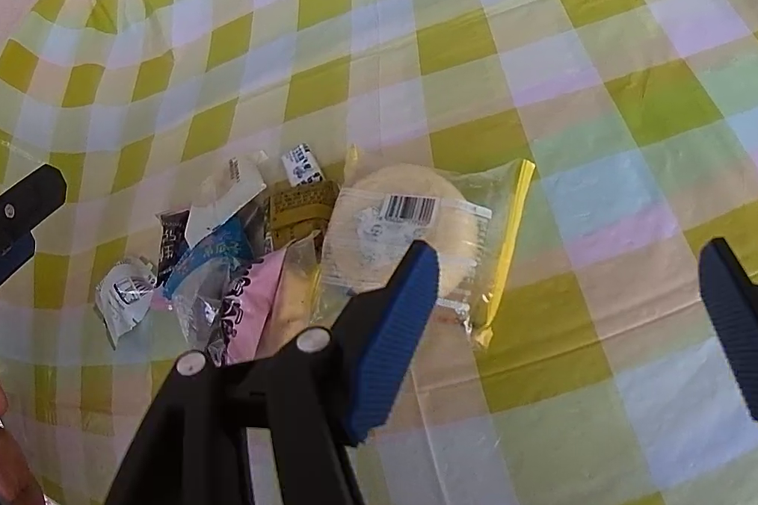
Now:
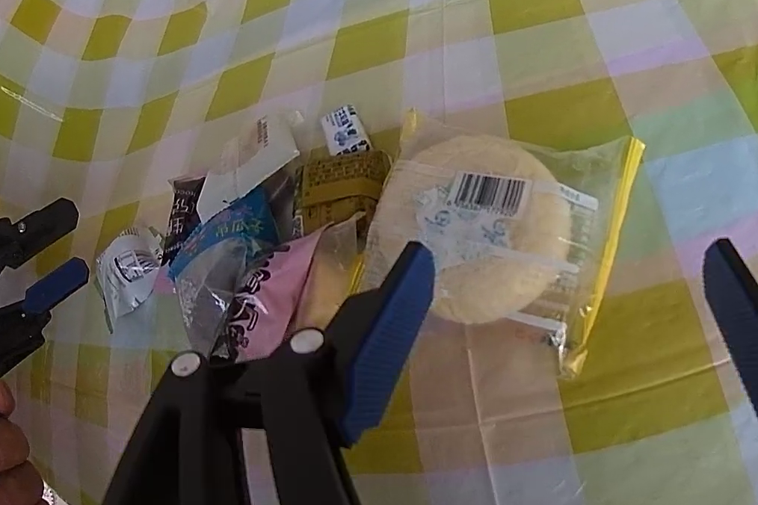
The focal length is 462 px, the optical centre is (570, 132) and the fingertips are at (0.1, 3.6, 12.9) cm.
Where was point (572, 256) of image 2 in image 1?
[473, 254]
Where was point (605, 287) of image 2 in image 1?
[506, 279]
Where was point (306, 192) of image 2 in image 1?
[273, 217]
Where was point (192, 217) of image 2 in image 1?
[180, 244]
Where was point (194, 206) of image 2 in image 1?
[182, 235]
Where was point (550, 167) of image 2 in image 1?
[457, 187]
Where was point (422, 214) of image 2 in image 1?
[361, 228]
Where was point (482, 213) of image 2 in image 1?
[405, 225]
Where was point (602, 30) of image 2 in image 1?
[511, 66]
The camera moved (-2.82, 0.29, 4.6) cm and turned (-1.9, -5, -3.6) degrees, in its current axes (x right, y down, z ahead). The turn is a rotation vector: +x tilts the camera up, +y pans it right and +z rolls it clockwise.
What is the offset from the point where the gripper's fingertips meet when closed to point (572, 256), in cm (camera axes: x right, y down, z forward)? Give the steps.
In image 1: (473, 254)
Lens distortion: too large to triangulate
Depth ≈ 14.4 cm
Right of the camera = (x − centre x) × depth ÷ focal length = (572 − 570) × 14.4 ÷ 462 = 0.1 cm
Down from the camera = (y − centre y) × depth ÷ focal length = (256 − 132) × 14.4 ÷ 462 = 3.9 cm
Offset = (right, down, depth) − fingertips = (0.1, 3.9, 14.4) − (0.1, 3.6, 12.9) = (0.0, 0.3, 1.5) cm
Would closing now pinch that exact spot? maybe
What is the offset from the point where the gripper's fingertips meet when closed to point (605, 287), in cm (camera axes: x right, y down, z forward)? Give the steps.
In image 1: (506, 279)
Lens distortion: too large to triangulate
Depth ≈ 15.7 cm
Right of the camera ≈ 1.3 cm
Down from the camera ≈ 5.5 cm
Offset = (right, down, depth) − fingertips = (1.3, 5.5, 15.7) − (0.1, 3.6, 12.9) = (1.2, 1.9, 2.8) cm
Would closing now pinch that exact spot? no
